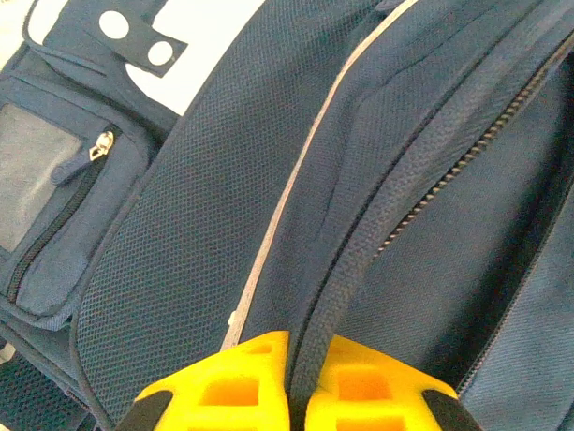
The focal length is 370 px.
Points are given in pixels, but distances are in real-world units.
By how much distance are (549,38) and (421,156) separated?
1.25 inches

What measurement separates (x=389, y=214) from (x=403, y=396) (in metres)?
0.03

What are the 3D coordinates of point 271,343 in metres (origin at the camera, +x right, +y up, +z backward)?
(-0.004, -0.028, -0.082)

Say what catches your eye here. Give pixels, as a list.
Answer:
- backpack [172,251]

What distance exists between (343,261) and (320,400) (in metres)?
0.02

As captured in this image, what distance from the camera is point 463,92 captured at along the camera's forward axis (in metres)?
0.07

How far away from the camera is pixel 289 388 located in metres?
0.07

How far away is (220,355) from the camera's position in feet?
0.25

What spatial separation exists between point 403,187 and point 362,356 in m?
0.04

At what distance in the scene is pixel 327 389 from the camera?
2.65 inches

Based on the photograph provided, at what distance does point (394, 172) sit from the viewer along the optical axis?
64 mm

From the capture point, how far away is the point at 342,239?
0.212 feet

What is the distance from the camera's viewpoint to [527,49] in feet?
0.21

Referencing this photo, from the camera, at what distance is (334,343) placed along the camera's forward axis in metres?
0.08

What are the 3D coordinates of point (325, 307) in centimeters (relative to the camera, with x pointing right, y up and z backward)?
(0.7, -1.6, -6.3)
